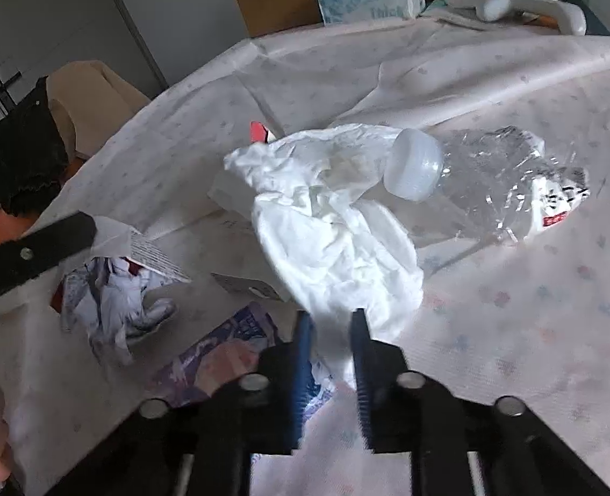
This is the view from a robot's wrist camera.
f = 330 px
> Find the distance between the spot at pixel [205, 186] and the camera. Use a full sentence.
The scene depth at the spot at pixel [205, 186] is 243 millimetres.
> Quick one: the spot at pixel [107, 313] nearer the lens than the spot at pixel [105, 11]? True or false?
True.
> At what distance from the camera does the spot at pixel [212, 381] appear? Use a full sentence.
The spot at pixel [212, 381] appears at a camera distance of 125 millimetres.
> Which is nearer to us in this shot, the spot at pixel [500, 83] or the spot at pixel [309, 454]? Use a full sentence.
Measured from the camera, the closer of the spot at pixel [500, 83] and the spot at pixel [309, 454] is the spot at pixel [309, 454].
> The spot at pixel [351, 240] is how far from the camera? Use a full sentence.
Seen from the camera, the spot at pixel [351, 240] lies at a depth of 128 millimetres.
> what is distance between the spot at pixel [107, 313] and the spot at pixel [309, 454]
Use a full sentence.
The distance from the spot at pixel [107, 313] to the spot at pixel [309, 454] is 115 millimetres.
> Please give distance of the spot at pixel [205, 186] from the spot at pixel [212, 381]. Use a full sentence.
The distance from the spot at pixel [205, 186] to the spot at pixel [212, 381] is 160 millimetres.
